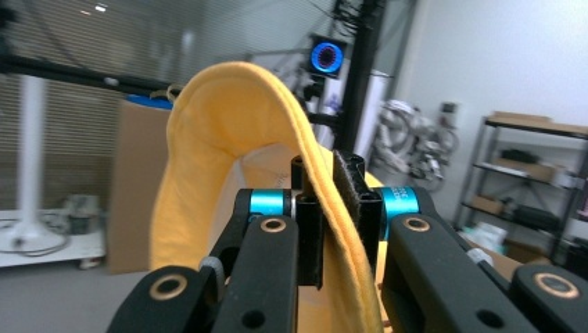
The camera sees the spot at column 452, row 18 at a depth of 3.14 meters.
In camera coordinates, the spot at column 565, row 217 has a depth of 2.31 meters.
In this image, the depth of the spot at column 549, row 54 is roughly 2.52 meters.
